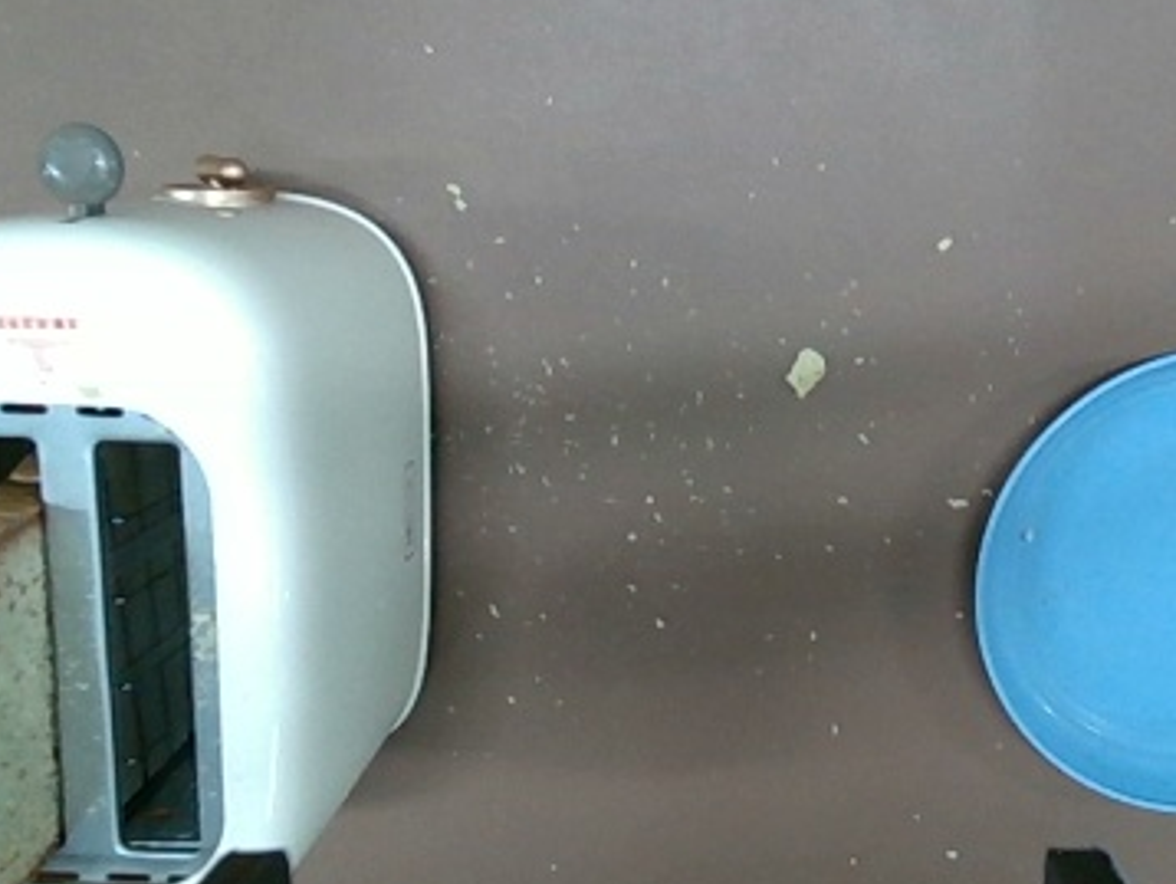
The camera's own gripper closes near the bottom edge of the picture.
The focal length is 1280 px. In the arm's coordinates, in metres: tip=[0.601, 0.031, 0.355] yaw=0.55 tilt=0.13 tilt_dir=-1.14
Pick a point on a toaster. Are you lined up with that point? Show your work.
Toaster: pixel (300, 481)
Going straight down, the gripper lands at: (740, 359)
Error right in the image ~ -0.129 m
Error up in the image ~ -0.008 m
Image right, in the arm's axes = (cos(yaw), sin(yaw)) = (cos(0.55), sin(0.55)) = (0.853, 0.523)
Image up, in the arm's axes = (-sin(yaw), cos(yaw)) = (-0.523, 0.853)
Move = error right * image right + error up * image up = -0.129 * (0.853, 0.523) + (-0.008) * (-0.523, 0.853) = (-0.106, -0.074) m
New position = tip + move = (0.601, 0.031) + (-0.106, -0.074) = (0.495, -0.043) m
Distance to move = sqrt((-0.106)**2 + (-0.074)**2) = 0.129 m
Lined up (within 0.02 m)? 0.129 >= 0.02, so no
